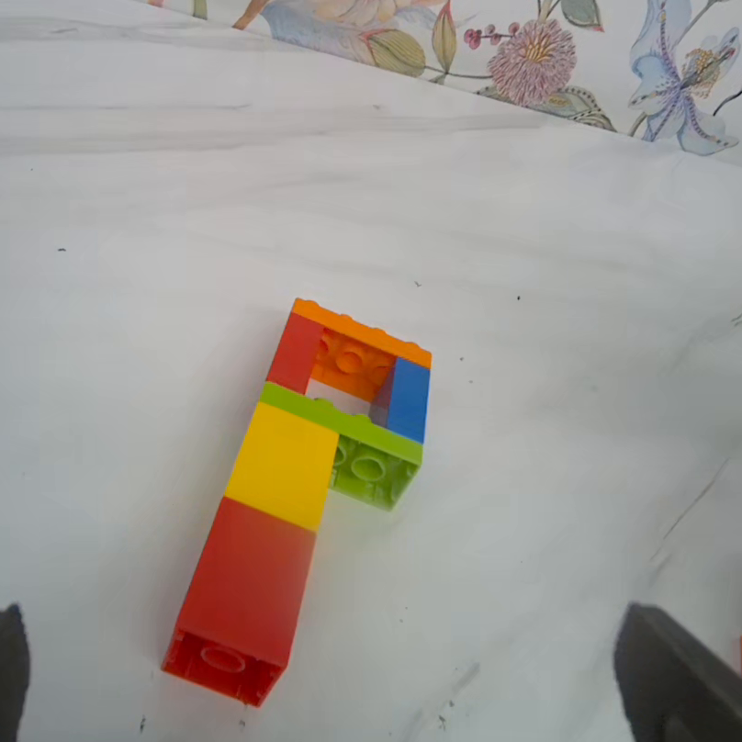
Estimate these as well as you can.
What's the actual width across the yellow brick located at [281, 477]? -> Probably around 3.1cm.
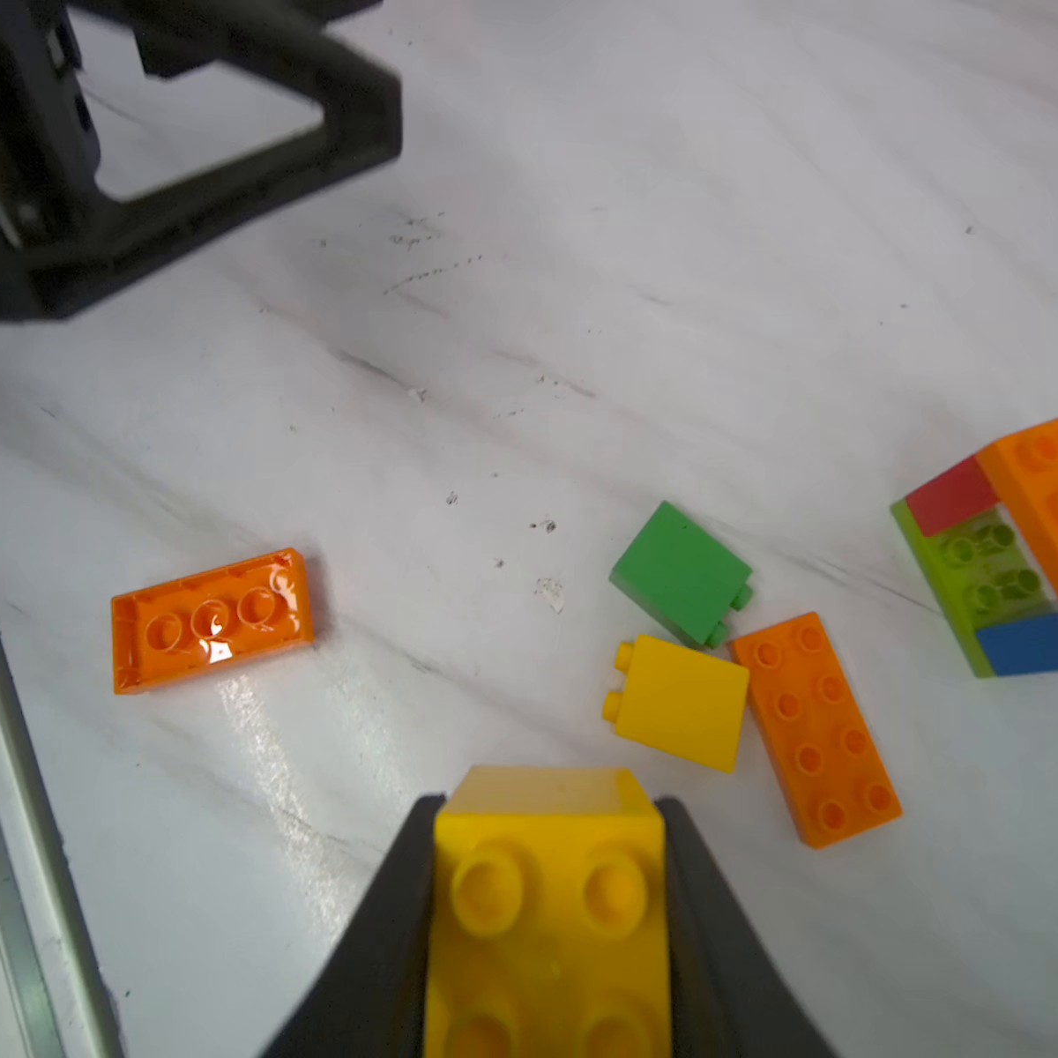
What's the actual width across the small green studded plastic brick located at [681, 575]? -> Probably around 3.9cm.
